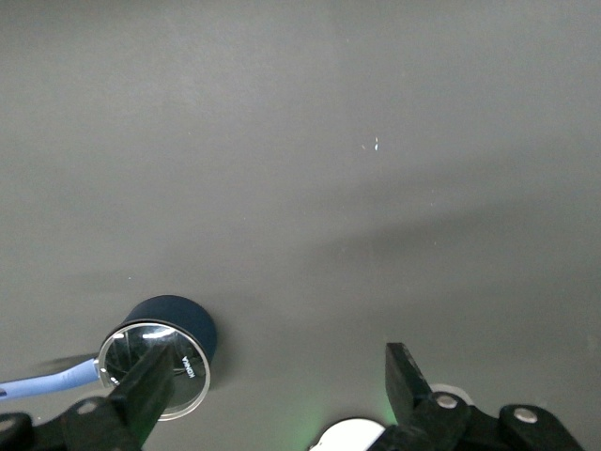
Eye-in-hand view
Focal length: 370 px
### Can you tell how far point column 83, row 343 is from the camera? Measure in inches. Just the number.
25.1

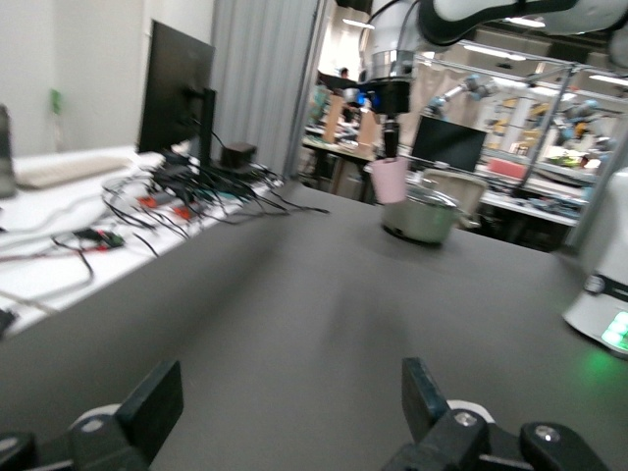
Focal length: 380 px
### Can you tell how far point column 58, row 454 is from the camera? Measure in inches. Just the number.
3.9

